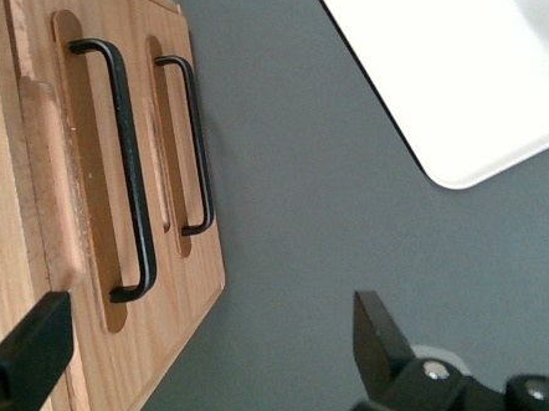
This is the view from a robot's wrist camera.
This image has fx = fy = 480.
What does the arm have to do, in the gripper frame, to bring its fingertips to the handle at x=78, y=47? 91 millimetres to the left, 89 millimetres up, 158 millimetres forward
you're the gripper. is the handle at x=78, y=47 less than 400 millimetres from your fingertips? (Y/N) Y
